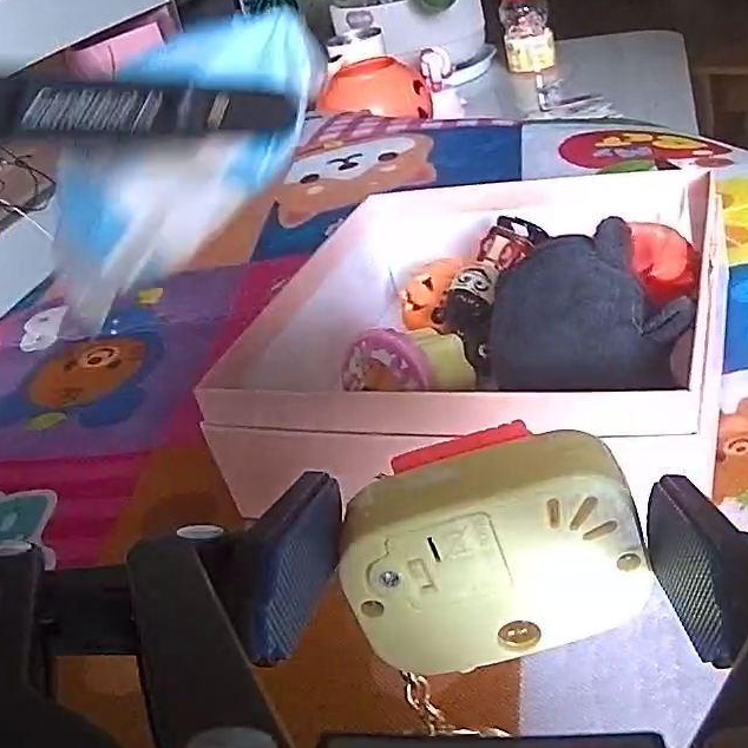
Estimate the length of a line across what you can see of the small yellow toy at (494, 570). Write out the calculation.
Actual span ≈ 3.3 cm
Edges: (462, 454), (519, 656)
Span in pixels = √((519 − 462)² + (656 − 454)²) = 210 px
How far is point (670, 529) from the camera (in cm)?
11.7
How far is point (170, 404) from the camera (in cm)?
46.4
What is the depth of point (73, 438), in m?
0.451
